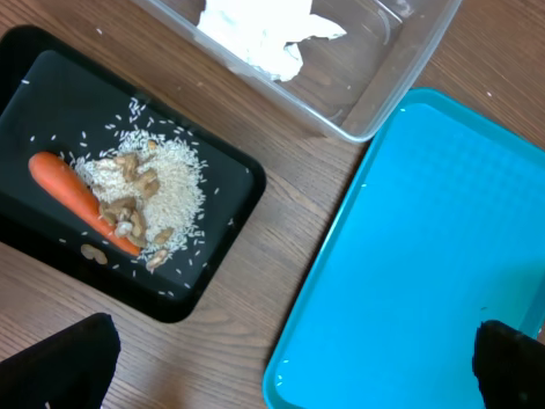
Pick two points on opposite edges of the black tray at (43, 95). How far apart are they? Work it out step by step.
Actual span: about 19.9 cm
Opposite edges: (43, 260), (145, 92)
Span in pixels = sqrt((145 - 43)^2 + (260 - 92)^2) = 197 px
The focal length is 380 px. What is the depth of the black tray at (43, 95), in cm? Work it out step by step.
Distance = focal length * actual span / span in pixels = 380 * 19.9 / 197 = 38.4 cm
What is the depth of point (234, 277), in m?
0.42
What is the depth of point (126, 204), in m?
0.38
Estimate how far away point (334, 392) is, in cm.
44.8
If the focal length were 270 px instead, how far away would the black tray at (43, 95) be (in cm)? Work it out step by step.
Distance = focal length * actual span / span in pixels = 270 * 19.9 / 197 = 27.3 cm
